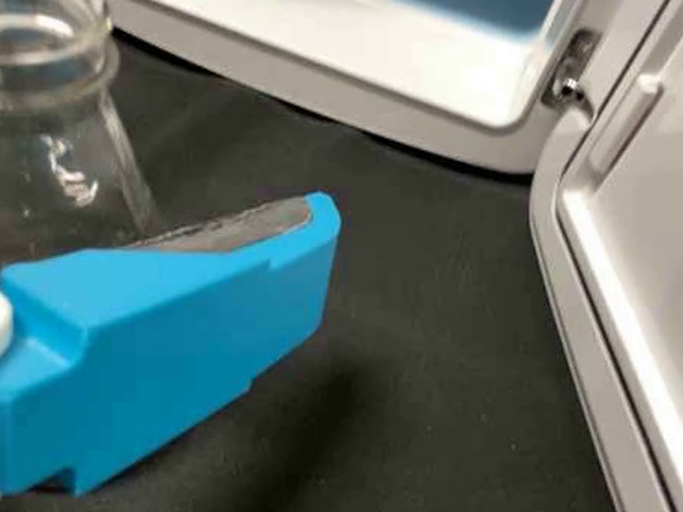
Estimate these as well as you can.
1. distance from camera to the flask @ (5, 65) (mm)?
The flask @ (5, 65) sits about 115 mm away.
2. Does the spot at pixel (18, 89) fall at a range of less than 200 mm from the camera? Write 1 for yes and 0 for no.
1
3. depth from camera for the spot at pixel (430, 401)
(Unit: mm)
Around 214 mm.
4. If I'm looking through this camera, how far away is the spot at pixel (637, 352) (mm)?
It's roughly 204 mm from the lens.
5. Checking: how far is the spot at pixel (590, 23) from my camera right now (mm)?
I'd say 259 mm.
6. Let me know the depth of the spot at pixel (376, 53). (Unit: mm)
That's 319 mm.
